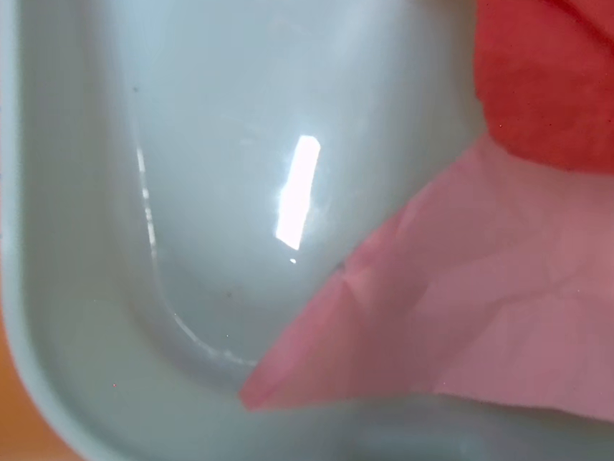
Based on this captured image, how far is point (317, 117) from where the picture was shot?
95 millimetres

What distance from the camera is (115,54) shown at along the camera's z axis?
9.7cm

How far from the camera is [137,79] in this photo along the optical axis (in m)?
0.099

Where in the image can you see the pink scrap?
(521,301)

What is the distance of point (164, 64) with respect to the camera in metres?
0.099

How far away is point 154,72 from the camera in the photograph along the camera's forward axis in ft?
0.325

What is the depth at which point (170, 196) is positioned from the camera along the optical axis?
101 millimetres

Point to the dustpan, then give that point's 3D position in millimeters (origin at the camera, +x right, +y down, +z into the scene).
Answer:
[216, 93], at (-16, -25, 98)
